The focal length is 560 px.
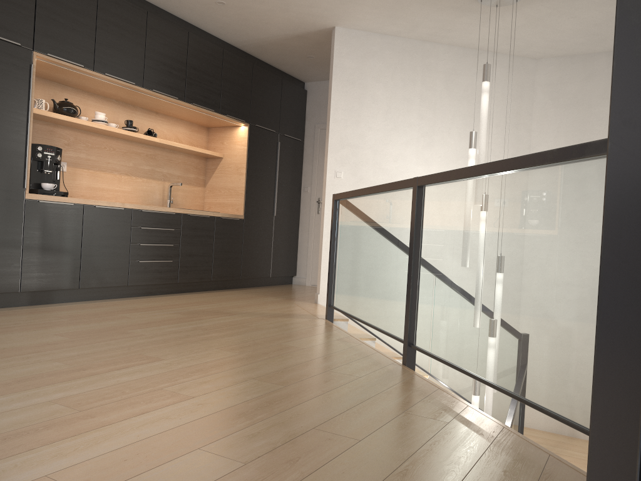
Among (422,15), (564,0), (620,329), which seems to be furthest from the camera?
(422,15)

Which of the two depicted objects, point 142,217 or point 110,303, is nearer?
point 110,303

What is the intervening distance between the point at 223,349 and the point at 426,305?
1.14 m

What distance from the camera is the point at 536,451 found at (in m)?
1.80

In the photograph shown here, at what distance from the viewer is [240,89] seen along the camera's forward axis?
618 centimetres

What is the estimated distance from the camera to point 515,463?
66.9 inches

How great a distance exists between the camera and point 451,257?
257cm

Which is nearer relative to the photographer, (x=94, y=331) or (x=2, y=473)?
(x=2, y=473)

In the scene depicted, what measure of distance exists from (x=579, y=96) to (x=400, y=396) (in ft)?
15.3

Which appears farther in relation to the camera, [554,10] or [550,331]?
[554,10]

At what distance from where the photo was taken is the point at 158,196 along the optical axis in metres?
6.00

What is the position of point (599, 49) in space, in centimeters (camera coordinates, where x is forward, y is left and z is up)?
(557, -280, 192)

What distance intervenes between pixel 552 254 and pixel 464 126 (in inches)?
162

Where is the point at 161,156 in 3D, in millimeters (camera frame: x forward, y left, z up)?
(6022, 1721, 906)

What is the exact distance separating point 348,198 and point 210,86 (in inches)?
98.0

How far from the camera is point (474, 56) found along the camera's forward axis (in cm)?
578

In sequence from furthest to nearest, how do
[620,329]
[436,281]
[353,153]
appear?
[353,153]
[436,281]
[620,329]

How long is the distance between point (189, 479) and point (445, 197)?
1740 millimetres

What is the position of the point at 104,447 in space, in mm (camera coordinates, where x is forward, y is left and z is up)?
(1633, 636, -609)

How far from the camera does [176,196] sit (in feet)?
20.5

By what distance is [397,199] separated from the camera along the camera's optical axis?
3.22m

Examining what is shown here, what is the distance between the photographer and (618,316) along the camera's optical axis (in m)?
0.54

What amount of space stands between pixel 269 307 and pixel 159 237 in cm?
129
